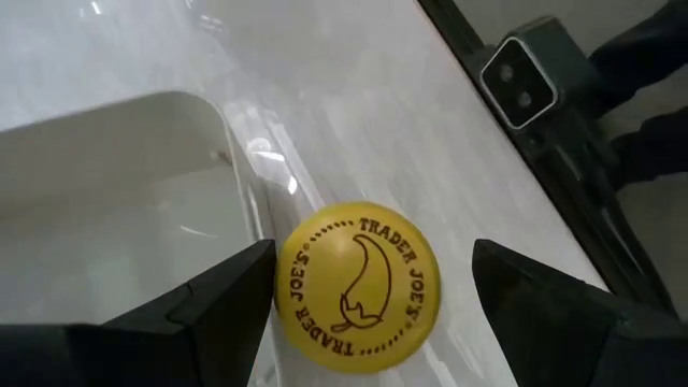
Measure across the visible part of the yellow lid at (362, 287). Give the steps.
True size ≈ 4.3 cm
Edges: (276, 287), (439, 287)
Size in the image = 439 − 276 = 163 px
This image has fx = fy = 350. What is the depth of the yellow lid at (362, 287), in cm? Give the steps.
Distance from the camera = focal length × true size ÷ size in the image = 350 × 4.3 ÷ 163 = 9.2 cm
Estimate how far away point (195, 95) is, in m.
0.144
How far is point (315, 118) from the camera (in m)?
0.229
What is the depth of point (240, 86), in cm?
23.3
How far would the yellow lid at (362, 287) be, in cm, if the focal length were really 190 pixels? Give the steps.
Distance from the camera = focal length × true size ÷ size in the image = 190 × 4.3 ÷ 163 = 5.0 cm
